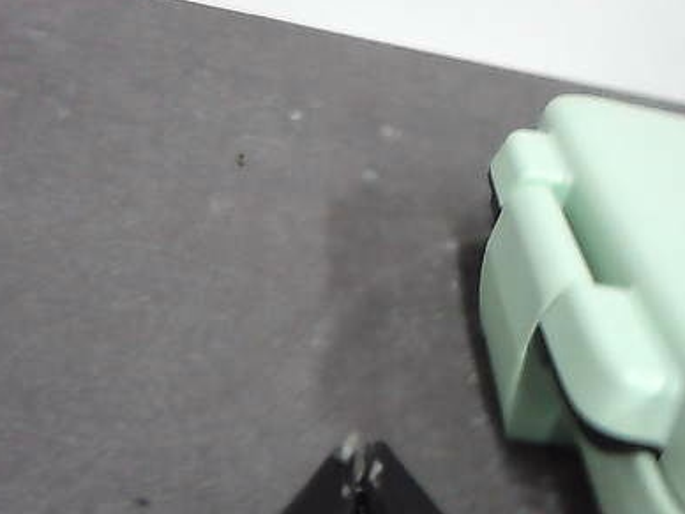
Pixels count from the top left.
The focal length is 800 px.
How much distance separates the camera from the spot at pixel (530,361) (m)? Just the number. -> 0.286
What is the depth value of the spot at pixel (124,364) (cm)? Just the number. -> 31.2
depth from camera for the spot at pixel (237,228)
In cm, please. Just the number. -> 41.1
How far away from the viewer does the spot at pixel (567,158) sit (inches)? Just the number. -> 13.9
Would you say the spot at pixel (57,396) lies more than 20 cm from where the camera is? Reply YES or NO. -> YES
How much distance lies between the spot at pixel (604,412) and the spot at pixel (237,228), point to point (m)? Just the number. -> 0.228
